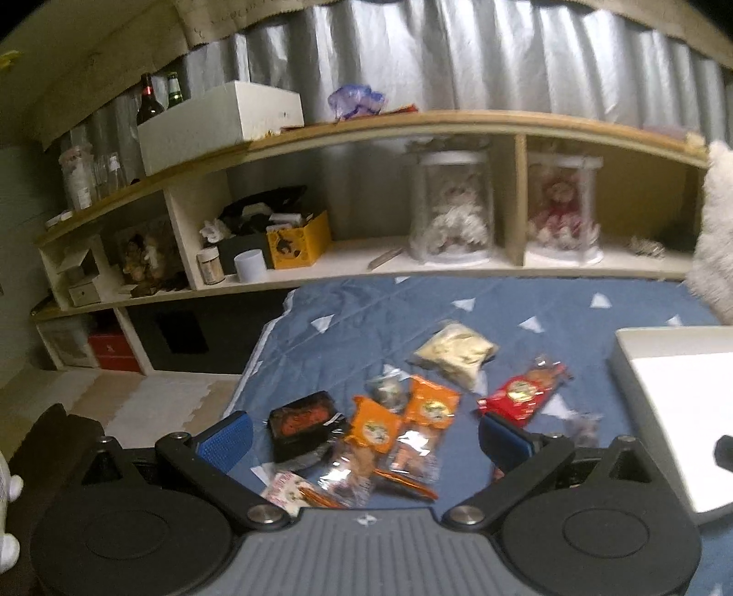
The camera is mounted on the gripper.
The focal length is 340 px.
Q: What depth would a depth sensor at the camera report for the surface at column 502, row 212?
(A) 352 mm
(B) 614 mm
(C) 202 mm
(D) 116 mm
A: B
Q: What depth would a depth sensor at the camera report for the surface at column 399, row 416?
(A) 358 mm
(B) 638 mm
(C) 113 mm
(D) 201 mm
A: A
Q: What depth would a depth sensor at the camera report for the surface at column 428, row 442?
(A) 305 mm
(B) 218 mm
(C) 428 mm
A: A
Q: What depth would a depth sensor at the camera report for the surface at column 397, row 337?
(A) 111 mm
(B) 962 mm
(C) 468 mm
(D) 228 mm
A: C
Q: What depth would a depth sensor at the camera report for the surface at column 614, row 415?
(A) 1107 mm
(B) 592 mm
(C) 317 mm
(D) 2071 mm
A: C
Q: What depth would a depth sensor at the camera report for the surface at column 543, row 179?
(A) 585 mm
(B) 1247 mm
(C) 275 mm
(D) 2658 mm
A: A
Q: What distance separates the surface at column 408, row 43 from the camera?
(A) 1232 mm
(B) 623 mm
A: B
Q: Please compute the straight-line distance between the surface at column 614, row 415 and the surface at column 408, row 43.
(A) 900 mm
(B) 587 mm
A: A
